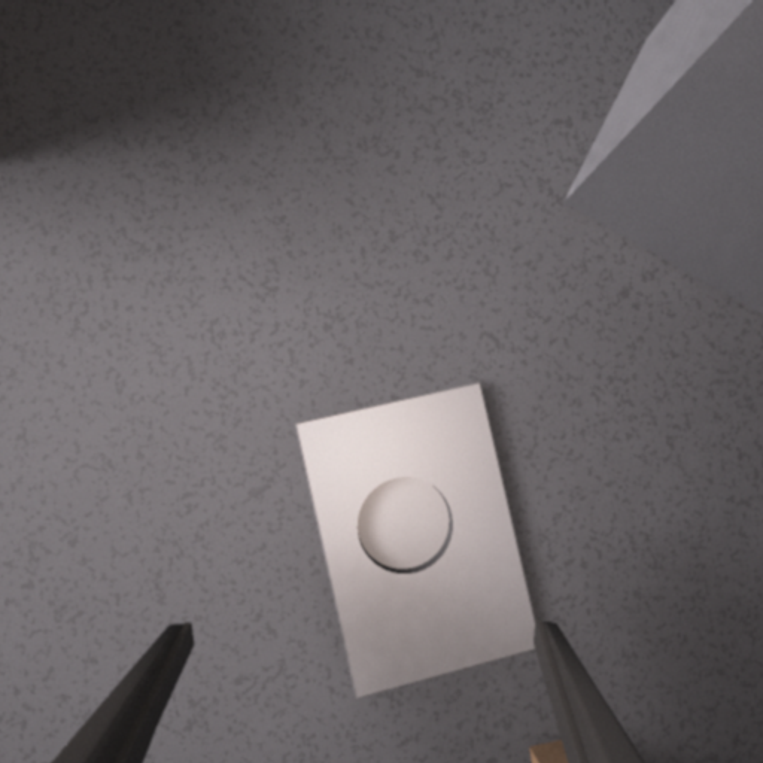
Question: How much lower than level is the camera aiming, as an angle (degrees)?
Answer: 84 deg

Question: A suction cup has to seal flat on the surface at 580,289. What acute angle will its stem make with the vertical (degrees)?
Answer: 0 deg

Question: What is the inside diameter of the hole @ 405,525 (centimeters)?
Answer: 2 centimetres

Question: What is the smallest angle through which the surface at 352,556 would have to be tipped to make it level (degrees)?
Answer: 0 deg

